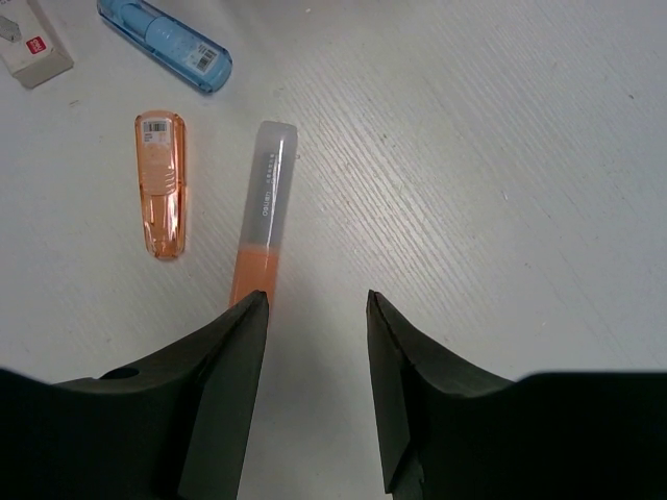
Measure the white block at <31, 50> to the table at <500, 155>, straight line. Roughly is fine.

The Euclidean distance from the white block at <31, 50> to the table at <500, 155> measures 11 inches.

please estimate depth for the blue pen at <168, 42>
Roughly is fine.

The photo places the blue pen at <168, 42> at a depth of 9 inches.

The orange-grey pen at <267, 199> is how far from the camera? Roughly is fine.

The depth of the orange-grey pen at <267, 199> is 9 inches.

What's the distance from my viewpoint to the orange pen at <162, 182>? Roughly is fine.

The depth of the orange pen at <162, 182> is 9 inches.

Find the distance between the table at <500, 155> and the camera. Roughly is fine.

From where the picture was taken, the table at <500, 155> is about 10 inches away.

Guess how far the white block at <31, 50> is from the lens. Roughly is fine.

The distance from the camera to the white block at <31, 50> is 9 inches.

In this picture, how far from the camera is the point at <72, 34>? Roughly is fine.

From the lens, the point at <72, 34> is about 10 inches away.

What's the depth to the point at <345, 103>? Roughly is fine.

The z-distance from the camera to the point at <345, 103> is 10 inches.

